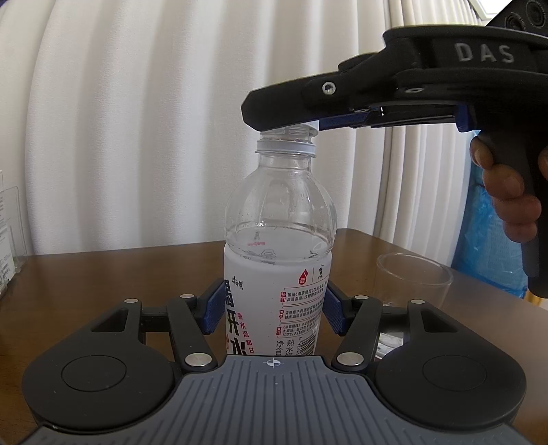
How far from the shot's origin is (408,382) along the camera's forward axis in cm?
4.9

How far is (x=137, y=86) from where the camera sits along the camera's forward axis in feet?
1.189

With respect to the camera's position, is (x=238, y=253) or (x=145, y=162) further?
(x=145, y=162)

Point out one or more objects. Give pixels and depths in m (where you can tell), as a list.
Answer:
- white curtain (154, 120): 0.403 m
- empty clear glass (413, 286)
- water bottle (279, 253)
- brown table (103, 274): 0.299 m

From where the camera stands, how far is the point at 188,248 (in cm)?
43.6

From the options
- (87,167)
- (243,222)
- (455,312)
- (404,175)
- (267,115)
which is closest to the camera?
(267,115)

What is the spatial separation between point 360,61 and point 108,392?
0.121 m

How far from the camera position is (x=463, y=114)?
8.5cm

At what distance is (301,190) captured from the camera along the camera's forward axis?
0.367ft

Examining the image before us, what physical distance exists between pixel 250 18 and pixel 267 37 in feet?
0.199

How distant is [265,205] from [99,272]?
32.1 centimetres

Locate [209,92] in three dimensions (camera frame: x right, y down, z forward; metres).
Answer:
(-0.126, -0.260, 0.437)

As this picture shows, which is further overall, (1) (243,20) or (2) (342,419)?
(1) (243,20)

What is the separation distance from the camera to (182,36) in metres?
0.360

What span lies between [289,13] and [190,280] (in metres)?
0.605

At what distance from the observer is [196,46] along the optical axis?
15.00 inches

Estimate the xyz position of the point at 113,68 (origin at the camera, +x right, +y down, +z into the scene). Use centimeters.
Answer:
(-27.1, -26.5, 30.4)

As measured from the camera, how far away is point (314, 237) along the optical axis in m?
0.117
